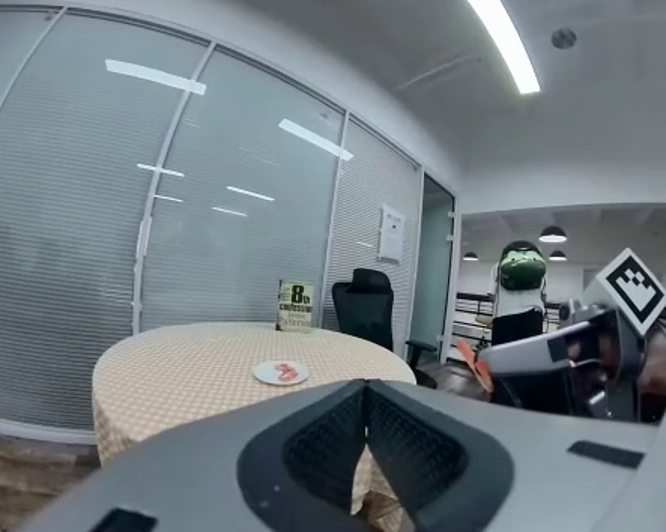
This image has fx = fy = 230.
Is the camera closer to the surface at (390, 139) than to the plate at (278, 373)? No
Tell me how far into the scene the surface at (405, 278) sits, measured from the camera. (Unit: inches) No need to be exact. 84 in
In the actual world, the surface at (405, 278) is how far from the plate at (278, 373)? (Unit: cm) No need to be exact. 177 cm
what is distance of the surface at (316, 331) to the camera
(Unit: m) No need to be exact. 1.13 m
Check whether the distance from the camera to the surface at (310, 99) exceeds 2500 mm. No
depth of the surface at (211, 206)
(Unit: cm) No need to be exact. 114 cm
